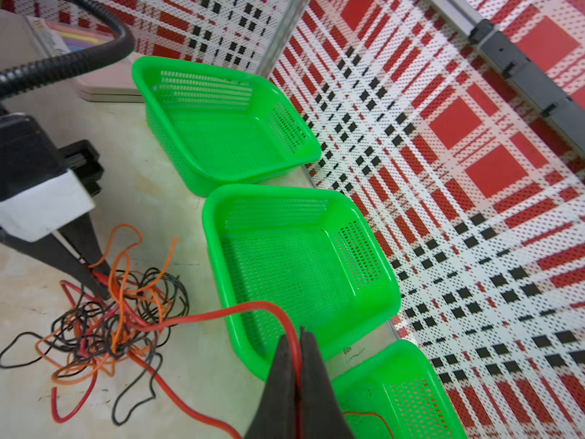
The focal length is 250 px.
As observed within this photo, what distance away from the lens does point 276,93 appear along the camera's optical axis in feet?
2.15

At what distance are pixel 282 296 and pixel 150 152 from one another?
1.128 feet

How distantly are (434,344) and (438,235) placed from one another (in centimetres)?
23.9

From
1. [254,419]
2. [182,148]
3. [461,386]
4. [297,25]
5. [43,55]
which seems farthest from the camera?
[297,25]

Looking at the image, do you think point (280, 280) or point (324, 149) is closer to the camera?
point (280, 280)

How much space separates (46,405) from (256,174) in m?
0.36

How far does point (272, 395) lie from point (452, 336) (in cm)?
62.3

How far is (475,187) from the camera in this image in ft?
1.56

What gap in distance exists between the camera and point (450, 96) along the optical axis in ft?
1.58

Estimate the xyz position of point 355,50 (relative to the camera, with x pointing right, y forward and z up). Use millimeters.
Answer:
(160, 610, 397)

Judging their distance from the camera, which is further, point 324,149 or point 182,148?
point 324,149

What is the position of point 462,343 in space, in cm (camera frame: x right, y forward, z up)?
(36.6, 52.8, -24.8)

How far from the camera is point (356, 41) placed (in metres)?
0.61

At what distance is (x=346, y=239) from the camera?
58.6 cm

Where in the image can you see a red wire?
(229, 312)

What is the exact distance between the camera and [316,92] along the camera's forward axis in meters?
0.72

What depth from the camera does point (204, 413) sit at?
30.4cm

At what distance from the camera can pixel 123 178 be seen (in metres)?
0.39
